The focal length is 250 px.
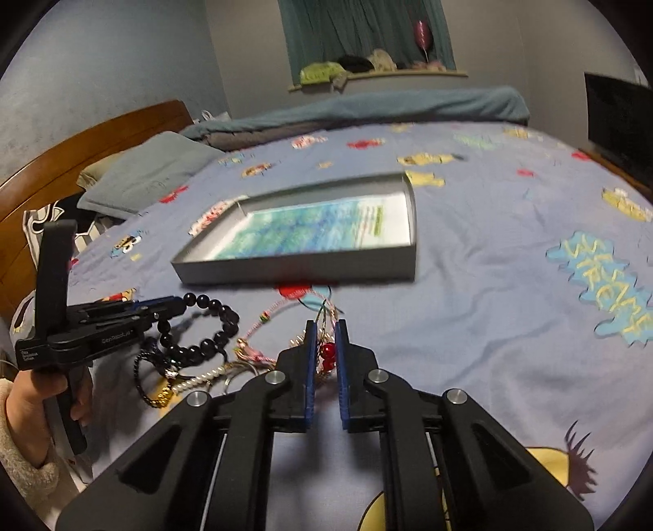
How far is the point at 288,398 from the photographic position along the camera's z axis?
0.227 ft

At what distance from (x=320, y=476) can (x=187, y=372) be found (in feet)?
0.48

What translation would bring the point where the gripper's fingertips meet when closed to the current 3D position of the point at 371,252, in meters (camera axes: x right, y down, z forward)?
(0.038, -0.049, 0.072)

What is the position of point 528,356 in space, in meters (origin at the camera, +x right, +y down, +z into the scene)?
(0.134, 0.058, 0.116)

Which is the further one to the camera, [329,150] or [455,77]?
[455,77]

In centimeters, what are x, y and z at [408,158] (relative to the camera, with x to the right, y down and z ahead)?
(19.1, -24.6, 50.3)

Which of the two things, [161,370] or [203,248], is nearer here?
[161,370]

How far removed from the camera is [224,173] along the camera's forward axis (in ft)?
2.57

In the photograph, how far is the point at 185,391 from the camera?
0.546 feet

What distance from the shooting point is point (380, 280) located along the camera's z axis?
21.9 centimetres

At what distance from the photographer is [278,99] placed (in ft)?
6.41

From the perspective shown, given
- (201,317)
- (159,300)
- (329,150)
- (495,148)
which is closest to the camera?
(159,300)

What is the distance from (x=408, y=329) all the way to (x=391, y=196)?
23.6cm

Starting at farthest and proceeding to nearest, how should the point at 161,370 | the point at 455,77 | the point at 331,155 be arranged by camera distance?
the point at 455,77 → the point at 331,155 → the point at 161,370

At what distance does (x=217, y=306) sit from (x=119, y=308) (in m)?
0.11

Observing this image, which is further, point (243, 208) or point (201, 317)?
point (243, 208)

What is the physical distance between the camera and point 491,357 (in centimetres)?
12.6

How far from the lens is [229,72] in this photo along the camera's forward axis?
1.78 metres

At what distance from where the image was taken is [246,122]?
1132 mm

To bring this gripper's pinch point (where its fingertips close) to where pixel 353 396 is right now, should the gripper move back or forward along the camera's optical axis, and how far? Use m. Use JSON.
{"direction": "back", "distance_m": 0.062}

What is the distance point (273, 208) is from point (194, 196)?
38.6cm

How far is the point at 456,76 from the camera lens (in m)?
1.48

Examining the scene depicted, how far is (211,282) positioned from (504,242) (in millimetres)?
334

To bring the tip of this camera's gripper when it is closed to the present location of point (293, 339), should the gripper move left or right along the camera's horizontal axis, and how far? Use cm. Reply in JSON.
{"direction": "left", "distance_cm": 2.5}

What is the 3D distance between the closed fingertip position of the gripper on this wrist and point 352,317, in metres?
0.07

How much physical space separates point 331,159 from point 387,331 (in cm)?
56.6

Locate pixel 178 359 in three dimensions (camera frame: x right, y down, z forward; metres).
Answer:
(-0.131, 0.082, 0.188)
